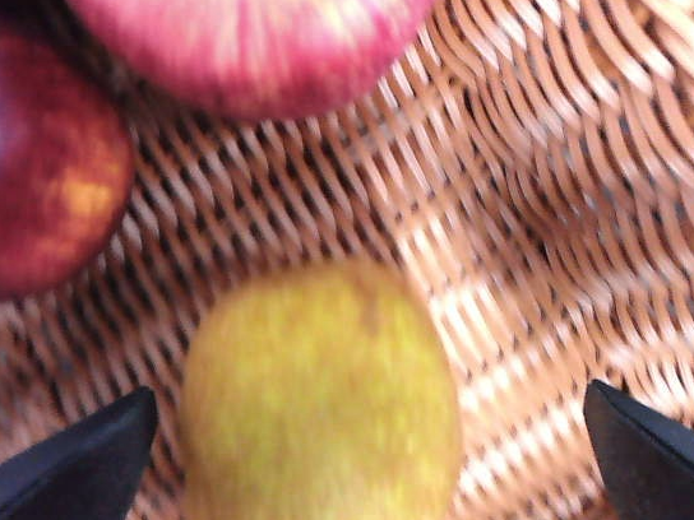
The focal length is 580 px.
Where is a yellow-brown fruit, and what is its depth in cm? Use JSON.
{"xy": [322, 414], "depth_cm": 11.0}
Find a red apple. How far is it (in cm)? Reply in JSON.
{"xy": [250, 19], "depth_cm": 8.4}
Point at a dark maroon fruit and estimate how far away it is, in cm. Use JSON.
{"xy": [26, 171], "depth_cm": 10.2}
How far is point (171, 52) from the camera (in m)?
0.088
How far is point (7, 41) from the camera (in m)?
0.100
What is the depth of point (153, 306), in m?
0.154
